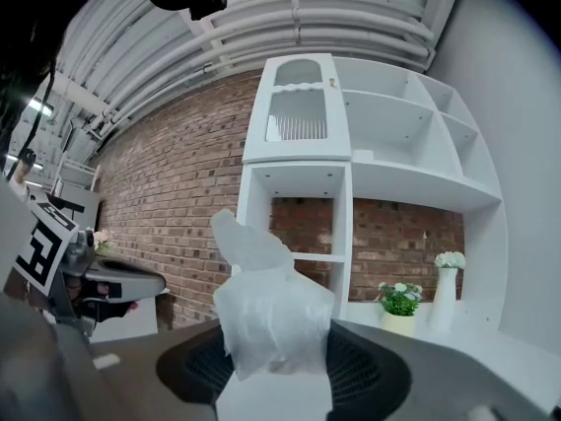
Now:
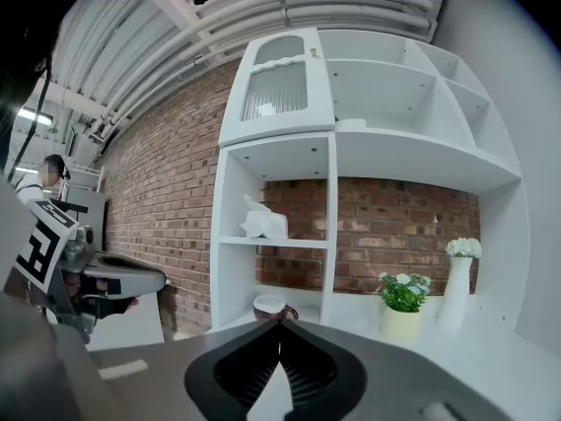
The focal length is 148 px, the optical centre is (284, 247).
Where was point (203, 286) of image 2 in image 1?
[205, 296]
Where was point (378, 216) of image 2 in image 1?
[375, 232]
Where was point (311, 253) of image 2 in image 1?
[315, 265]
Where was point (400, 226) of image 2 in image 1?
[394, 241]
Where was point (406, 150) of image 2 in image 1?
[405, 179]
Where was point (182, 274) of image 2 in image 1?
[183, 283]
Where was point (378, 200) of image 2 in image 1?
[375, 218]
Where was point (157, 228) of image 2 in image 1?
[156, 234]
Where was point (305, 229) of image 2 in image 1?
[310, 242]
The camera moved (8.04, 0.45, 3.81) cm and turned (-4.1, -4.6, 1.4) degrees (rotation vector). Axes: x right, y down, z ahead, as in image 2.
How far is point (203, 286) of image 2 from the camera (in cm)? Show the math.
Match in image 1: (205, 296)
Lens distortion: too large to triangulate
Depth by eye ≈ 72.3 cm
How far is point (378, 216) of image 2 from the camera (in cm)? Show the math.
Match in image 1: (375, 232)
Lens distortion: too large to triangulate
Depth by eye ≈ 52.1 cm
